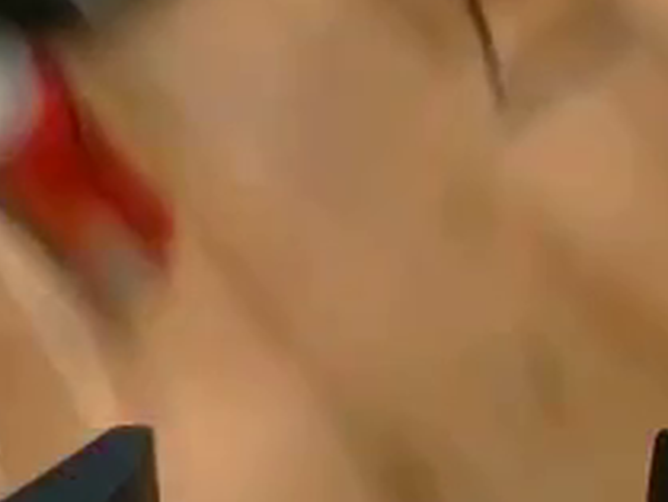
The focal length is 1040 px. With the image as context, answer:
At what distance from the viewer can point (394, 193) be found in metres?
0.482

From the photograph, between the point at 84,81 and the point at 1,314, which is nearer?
the point at 1,314

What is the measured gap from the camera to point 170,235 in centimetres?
50.9

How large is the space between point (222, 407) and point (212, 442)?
1.6cm

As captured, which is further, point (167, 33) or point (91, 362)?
point (167, 33)

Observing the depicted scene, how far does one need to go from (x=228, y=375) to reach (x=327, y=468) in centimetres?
6.9

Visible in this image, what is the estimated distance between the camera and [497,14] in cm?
51.7

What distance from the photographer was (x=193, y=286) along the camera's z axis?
0.496 meters

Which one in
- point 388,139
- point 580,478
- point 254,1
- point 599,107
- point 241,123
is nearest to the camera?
point 580,478

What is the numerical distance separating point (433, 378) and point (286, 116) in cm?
17.5

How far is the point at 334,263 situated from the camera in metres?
0.473

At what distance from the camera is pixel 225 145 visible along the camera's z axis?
1.771 ft

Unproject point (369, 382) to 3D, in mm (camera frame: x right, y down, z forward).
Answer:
(15, 55, 434)

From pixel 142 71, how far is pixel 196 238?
0.133 metres

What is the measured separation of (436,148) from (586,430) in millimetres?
158

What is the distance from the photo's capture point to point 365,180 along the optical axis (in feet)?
1.614

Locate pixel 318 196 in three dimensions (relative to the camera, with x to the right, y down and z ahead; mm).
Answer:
(-8, -25, 498)

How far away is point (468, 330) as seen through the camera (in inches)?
16.91

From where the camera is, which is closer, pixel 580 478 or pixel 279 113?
pixel 580 478

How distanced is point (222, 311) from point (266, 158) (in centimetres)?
8.6

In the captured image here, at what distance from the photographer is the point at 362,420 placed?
0.426 metres

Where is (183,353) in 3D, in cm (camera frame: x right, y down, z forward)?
(-6.9, 4.7, 47.7)

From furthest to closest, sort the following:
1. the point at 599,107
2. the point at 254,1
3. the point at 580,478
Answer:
the point at 254,1 > the point at 599,107 > the point at 580,478
